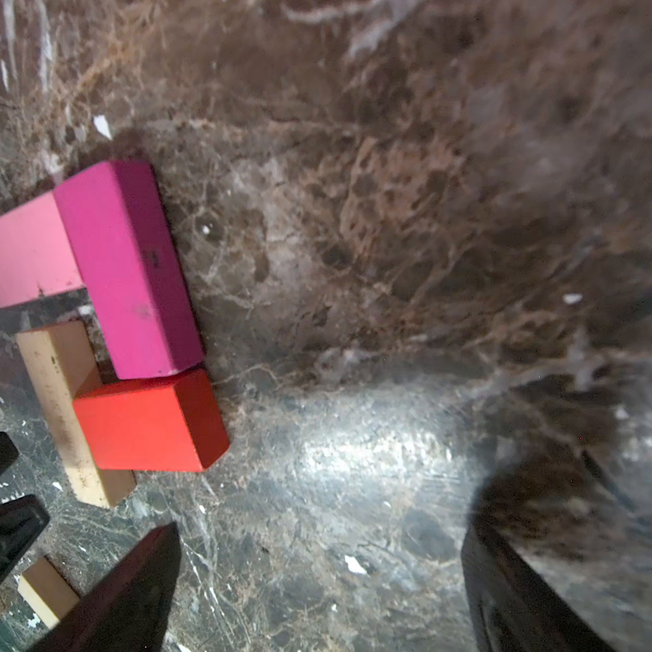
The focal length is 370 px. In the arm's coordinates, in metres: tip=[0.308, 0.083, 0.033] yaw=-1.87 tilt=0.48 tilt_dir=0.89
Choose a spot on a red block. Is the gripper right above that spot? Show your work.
Red block: at (154, 426)
Where the gripper would land: (351, 487)
Offset right in the image ≈ -0.066 m
Offset up in the image ≈ 0.012 m
Image right, in the arm's axes = (cos(yaw), sin(yaw)) = (cos(-1.87), sin(-1.87)) = (-0.295, -0.956)
Image up, in the arm's axes = (-sin(yaw), cos(yaw)) = (0.956, -0.295)
Move = offset right × image right + offset up × image up = -0.066 × (-0.295, -0.956) + 0.012 × (0.956, -0.295) = (0.031, 0.060) m
Goal = tip + move = (0.308, 0.083) + (0.031, 0.060) = (0.339, 0.143) m
Distance to move = √(0.031² + 0.060²) = 0.068 m
Lined up (within 0.02 m)? 0.068 ≥ 0.02, so no
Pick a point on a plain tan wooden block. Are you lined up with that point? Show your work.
Plain tan wooden block: at (45, 589)
Where the gripper would land: (351, 487)
Offset right in the image ≈ -0.201 m
Offset up in the image ≈ -0.136 m
Image right, in the arm's axes = (cos(yaw), sin(yaw)) = (cos(-1.87), sin(-1.87)) = (-0.295, -0.956)
Image up, in the arm's axes = (-sin(yaw), cos(yaw)) = (0.956, -0.295)
Move = offset right × image right + offset up × image up = -0.201 × (-0.295, -0.956) + (-0.136) × (0.956, -0.295) = (-0.071, 0.232) m
Goal = tip + move = (0.308, 0.083) + (-0.071, 0.232) = (0.237, 0.315) m
Distance to move = √((-0.071)² + 0.232²) = 0.243 m
Lined up (within 0.02 m)? 0.243 ≥ 0.02, so no
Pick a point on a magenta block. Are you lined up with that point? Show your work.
Magenta block: at (110, 205)
Where the gripper would land: (351, 487)
Offset right in the image ≈ -0.068 m
Offset up in the image ≈ 0.079 m
Image right, in the arm's axes = (cos(yaw), sin(yaw)) = (cos(-1.87), sin(-1.87)) = (-0.295, -0.956)
Image up, in the arm's axes = (-sin(yaw), cos(yaw)) = (0.956, -0.295)
Move = offset right × image right + offset up × image up = -0.068 × (-0.295, -0.956) + 0.079 × (0.956, -0.295) = (0.096, 0.042) m
Goal = tip + move = (0.308, 0.083) + (0.096, 0.042) = (0.404, 0.125) m
Distance to move = √(0.096² + 0.042²) = 0.105 m
Lined up (within 0.02 m)? 0.105 ≥ 0.02, so no
